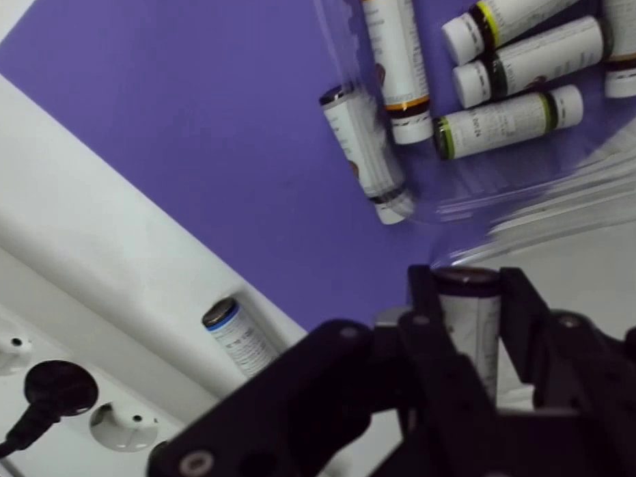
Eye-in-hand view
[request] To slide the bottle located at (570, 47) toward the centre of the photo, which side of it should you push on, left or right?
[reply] right
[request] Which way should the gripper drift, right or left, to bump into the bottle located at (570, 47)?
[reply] right
